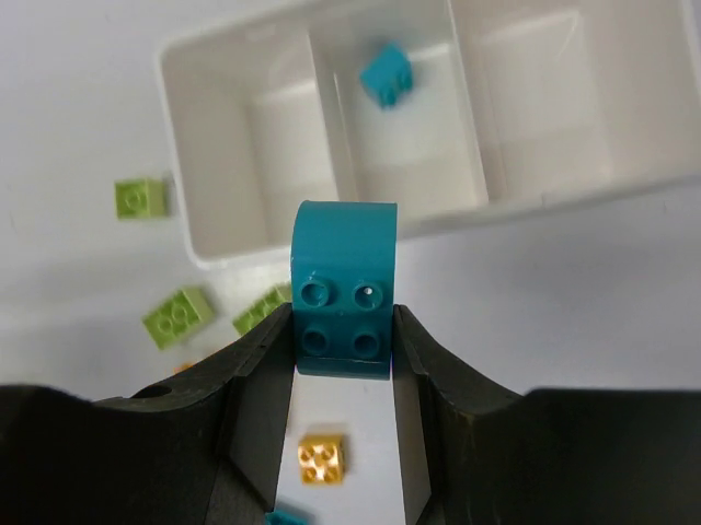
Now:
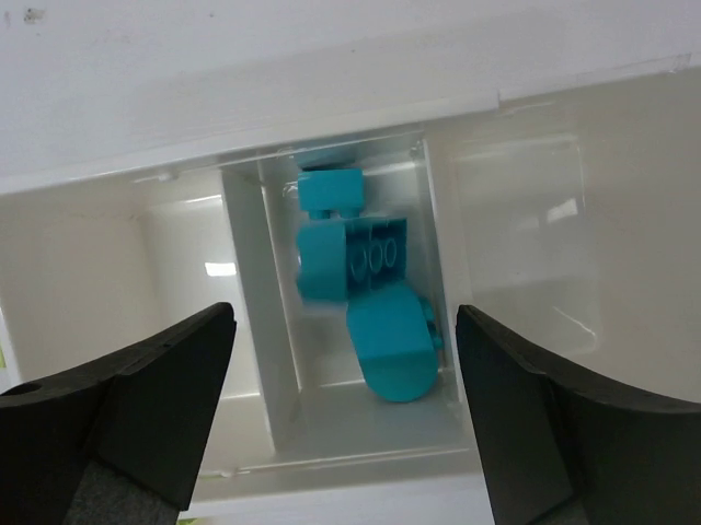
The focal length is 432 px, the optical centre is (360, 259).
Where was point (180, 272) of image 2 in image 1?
[272, 148]
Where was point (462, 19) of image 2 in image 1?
out of view
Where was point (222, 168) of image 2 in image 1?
[309, 29]
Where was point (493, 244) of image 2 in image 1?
[513, 107]
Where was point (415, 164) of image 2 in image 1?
[449, 47]
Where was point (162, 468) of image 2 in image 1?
on the gripper
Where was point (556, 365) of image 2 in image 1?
on the gripper
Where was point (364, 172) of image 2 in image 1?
[408, 55]
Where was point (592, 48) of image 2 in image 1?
out of view
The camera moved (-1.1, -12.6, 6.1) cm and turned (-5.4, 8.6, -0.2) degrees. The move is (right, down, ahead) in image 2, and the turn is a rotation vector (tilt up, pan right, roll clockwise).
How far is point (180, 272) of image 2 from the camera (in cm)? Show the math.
Same point in image 1: (272, 148)
Lens distortion: small
Corrected for the turn = (272, 148) rotated by (5.4, -8.6, 0.2) degrees = (198, 97)
Disparity in y = 97 - 272 = -175 px
Pixels from centre = 97 - 259 = -162 px
Depth = (focal length · move down - pixels from centre · move ahead) / disparity = (432 · (-12.6) - (-162) · 6.1) / (-175) = (-5443.2 - (-988.2)) / (-175) = -4455 / (-175) = 25.5 cm
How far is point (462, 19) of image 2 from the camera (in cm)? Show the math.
Same point in image 1: out of view, so can't triangulate
Estimated depth ≈ 22.8 cm
